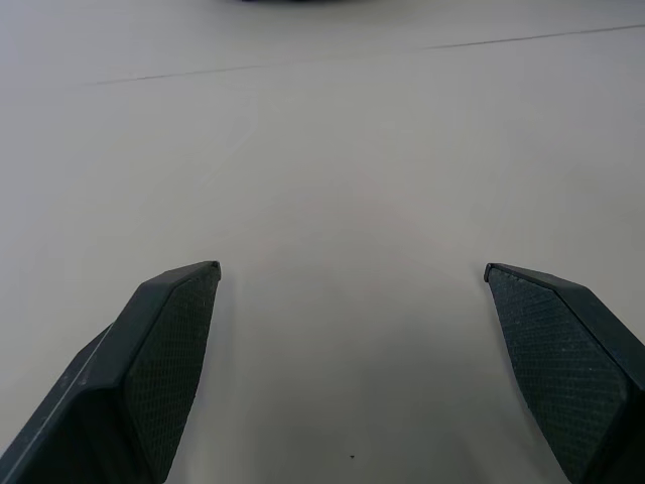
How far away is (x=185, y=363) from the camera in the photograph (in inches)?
2.99

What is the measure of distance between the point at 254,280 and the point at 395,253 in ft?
0.134

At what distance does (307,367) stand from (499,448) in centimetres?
4.3

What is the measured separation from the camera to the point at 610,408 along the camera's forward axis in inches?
2.31

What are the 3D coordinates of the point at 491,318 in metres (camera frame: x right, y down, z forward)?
(0.043, 0.019, 0.101)

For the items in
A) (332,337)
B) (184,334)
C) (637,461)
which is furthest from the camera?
(332,337)

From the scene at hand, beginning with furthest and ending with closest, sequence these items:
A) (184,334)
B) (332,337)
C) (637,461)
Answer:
1. (332,337)
2. (184,334)
3. (637,461)

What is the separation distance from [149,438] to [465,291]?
79mm

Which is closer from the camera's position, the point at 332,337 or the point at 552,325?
the point at 552,325

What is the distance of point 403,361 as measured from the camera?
0.094 meters

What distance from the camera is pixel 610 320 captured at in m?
0.066

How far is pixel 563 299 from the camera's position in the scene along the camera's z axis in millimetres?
72

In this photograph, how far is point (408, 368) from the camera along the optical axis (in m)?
0.092

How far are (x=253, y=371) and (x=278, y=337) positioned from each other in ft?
0.033

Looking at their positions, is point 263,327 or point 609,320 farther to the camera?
point 263,327

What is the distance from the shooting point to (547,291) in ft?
0.250

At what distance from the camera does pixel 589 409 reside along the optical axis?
0.062m

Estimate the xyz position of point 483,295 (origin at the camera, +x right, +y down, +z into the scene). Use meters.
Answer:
(0.043, 0.014, 0.105)

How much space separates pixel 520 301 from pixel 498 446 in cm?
3.0

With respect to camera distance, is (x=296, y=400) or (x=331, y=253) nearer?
(x=296, y=400)

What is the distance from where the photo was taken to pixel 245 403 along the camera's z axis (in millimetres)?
87

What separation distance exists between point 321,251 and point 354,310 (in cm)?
2.2

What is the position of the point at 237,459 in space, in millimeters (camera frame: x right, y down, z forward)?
(-17, 43, 79)
